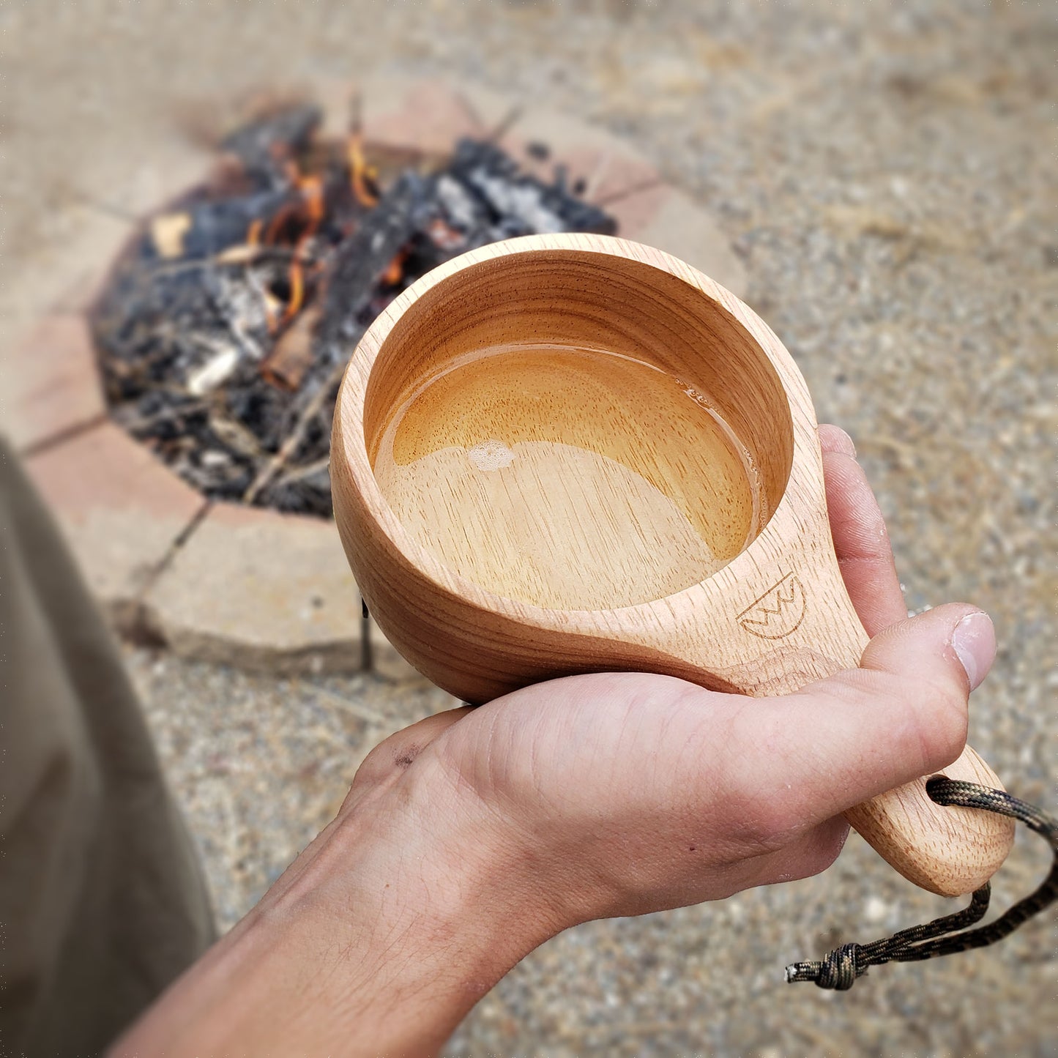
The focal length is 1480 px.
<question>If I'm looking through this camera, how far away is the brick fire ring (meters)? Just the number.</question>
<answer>1.70</answer>
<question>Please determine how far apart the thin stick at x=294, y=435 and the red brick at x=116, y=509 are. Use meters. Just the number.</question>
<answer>0.24</answer>
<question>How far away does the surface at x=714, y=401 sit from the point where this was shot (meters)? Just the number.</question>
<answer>1.32</answer>
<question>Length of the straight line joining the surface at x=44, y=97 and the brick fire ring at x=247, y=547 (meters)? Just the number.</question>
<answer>1.22</answer>
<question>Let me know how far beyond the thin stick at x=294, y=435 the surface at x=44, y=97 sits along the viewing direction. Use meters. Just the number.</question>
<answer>0.68</answer>
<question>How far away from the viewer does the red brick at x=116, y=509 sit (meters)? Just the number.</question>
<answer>1.72</answer>
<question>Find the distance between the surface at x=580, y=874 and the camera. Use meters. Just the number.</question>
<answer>1.14</answer>
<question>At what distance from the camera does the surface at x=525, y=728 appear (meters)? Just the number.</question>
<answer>1.13</answer>
